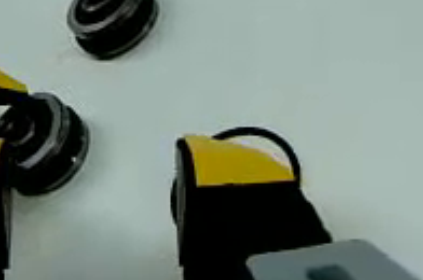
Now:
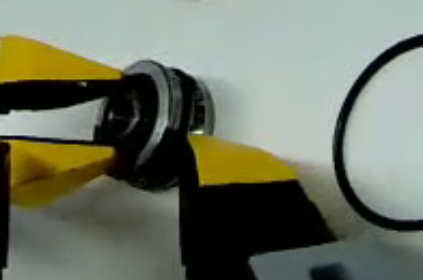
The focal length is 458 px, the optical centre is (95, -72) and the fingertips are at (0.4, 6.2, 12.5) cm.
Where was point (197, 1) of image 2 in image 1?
[96, 61]
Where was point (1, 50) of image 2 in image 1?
out of view
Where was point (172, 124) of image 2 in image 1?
[56, 146]
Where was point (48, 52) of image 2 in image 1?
out of view
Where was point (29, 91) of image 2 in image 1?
out of view
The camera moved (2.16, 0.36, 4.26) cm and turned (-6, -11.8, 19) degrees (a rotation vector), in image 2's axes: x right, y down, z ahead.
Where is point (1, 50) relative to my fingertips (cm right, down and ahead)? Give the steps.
Same point in image 1: out of view, so can't triangulate
Depth ~ 16.1 cm
Right of the camera ~ -3.5 cm
Down from the camera ~ 4.5 cm
Offset = (right, down, depth) - fingertips = (-3.5, 4.5, 16.1) - (0.4, 6.2, 12.5) = (-3.9, -1.7, 3.6) cm
Would the fingertips close on that exact spot? no
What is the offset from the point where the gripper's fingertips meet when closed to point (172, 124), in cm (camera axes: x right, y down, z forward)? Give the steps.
Same point in image 1: (56, 146)
Lens distortion: too large to triangulate
Depth ~ 12.2 cm
Right of the camera ~ 2.2 cm
Down from the camera ~ 5.7 cm
Offset = (right, down, depth) - fingertips = (2.2, 5.7, 12.2) - (0.4, 6.2, 12.5) = (1.8, -0.5, -0.3) cm
Would the fingertips close on that exact spot? yes
